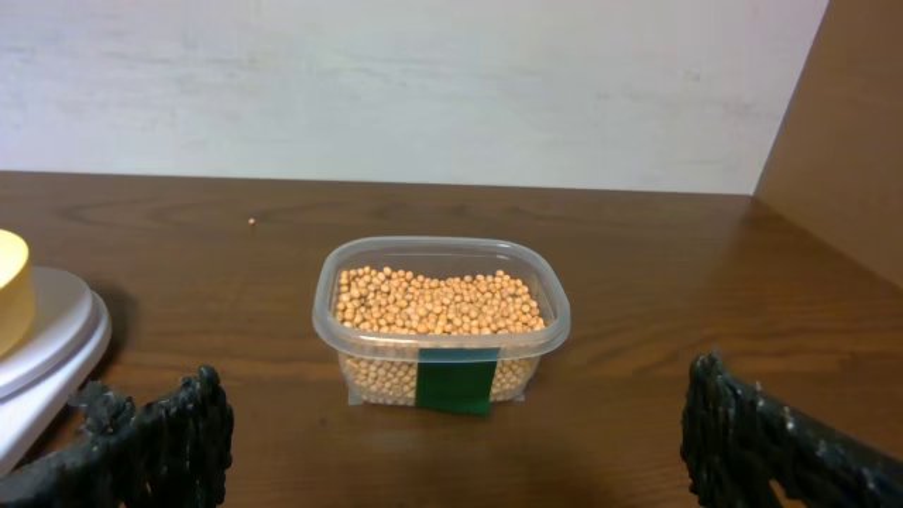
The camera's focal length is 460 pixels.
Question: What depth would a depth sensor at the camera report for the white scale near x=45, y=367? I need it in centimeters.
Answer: Maybe 26.4cm.

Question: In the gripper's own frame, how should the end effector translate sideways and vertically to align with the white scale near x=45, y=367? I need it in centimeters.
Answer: It's 23.5cm left and 10.0cm down.

